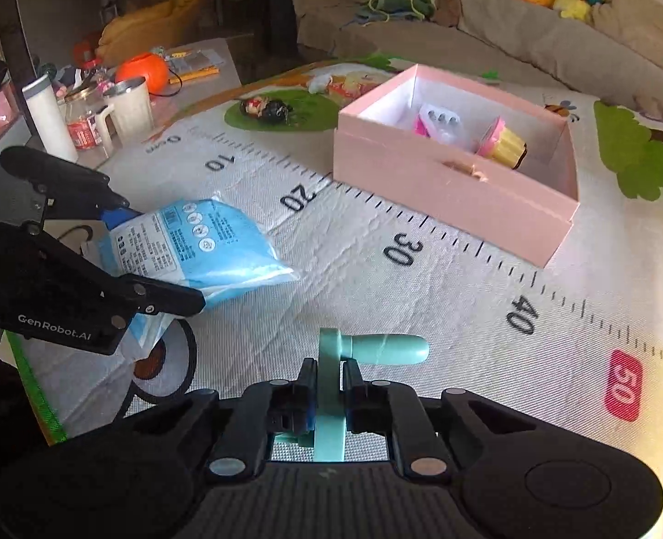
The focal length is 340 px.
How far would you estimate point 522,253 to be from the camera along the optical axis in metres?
0.25

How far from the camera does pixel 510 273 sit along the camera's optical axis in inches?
9.51

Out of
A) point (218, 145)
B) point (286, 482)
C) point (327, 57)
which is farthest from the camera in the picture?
point (327, 57)

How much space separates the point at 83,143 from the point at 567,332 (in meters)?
0.90

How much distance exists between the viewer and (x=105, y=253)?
16.9cm

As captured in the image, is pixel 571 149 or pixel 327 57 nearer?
pixel 571 149

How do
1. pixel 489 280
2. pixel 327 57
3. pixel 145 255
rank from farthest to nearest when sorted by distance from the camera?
1. pixel 327 57
2. pixel 489 280
3. pixel 145 255

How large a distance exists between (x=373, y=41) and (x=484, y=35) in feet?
1.98

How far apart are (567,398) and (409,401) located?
0.557 feet

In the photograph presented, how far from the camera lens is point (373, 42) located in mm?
1052

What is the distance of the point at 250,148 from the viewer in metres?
0.34

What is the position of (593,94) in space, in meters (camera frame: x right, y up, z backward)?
(0.897, 0.614, -0.800)

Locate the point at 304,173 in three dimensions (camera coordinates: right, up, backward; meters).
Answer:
(-0.026, 0.091, -0.314)

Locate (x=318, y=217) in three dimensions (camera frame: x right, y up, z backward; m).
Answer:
(-0.011, 0.042, -0.275)

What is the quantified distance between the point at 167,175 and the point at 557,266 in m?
0.38

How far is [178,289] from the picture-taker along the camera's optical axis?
16.0 cm

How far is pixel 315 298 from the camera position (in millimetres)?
225

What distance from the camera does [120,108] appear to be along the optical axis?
492mm

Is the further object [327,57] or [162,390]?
[327,57]

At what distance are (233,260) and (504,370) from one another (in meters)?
0.18

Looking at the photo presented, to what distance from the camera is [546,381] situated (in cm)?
18.3

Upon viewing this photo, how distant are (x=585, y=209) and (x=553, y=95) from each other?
397mm

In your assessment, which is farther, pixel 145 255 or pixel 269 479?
pixel 145 255
